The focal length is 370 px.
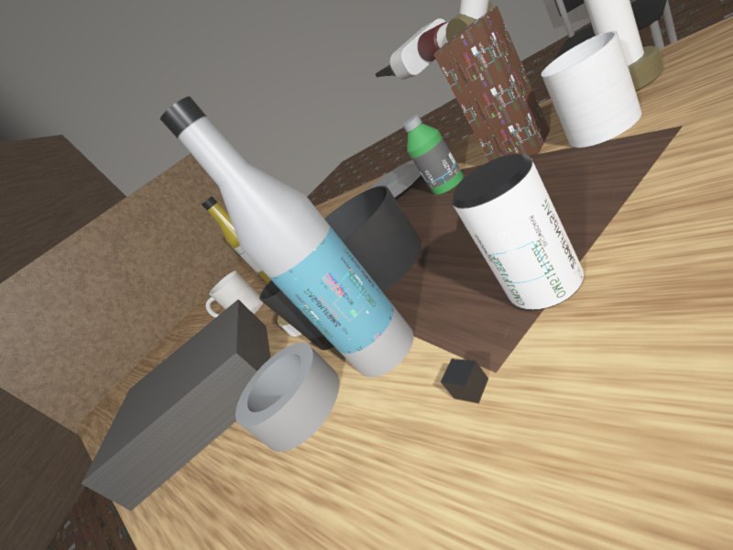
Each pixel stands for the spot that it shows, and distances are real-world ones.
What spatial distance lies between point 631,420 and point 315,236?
25.6cm

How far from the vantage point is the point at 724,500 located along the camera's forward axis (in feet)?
0.559

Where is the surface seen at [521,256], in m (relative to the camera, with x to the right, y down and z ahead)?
(0.121, -0.015, 0.287)

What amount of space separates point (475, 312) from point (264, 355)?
332 millimetres

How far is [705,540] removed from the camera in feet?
0.540

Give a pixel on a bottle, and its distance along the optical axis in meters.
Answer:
(432, 156), 0.620 meters

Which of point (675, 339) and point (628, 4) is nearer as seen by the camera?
point (675, 339)

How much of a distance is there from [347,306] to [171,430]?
30.9 centimetres

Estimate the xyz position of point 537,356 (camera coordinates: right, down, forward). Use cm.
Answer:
(13.4, 6.4, 28.8)

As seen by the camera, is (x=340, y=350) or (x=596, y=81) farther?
(x=596, y=81)

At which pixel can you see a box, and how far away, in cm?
(493, 88), 51.6 cm

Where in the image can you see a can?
[519,232]

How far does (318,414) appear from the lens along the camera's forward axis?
37.8 centimetres

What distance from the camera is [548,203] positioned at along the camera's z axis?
0.280 metres

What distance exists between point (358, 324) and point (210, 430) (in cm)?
28.4

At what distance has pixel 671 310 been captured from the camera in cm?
25.2

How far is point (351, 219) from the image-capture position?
0.634m

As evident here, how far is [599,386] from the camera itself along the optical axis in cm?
24.3

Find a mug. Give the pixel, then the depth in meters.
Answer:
[593, 91], 0.433 meters

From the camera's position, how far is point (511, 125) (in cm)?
53.8

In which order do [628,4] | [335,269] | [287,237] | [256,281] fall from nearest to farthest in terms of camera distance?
1. [287,237]
2. [335,269]
3. [628,4]
4. [256,281]
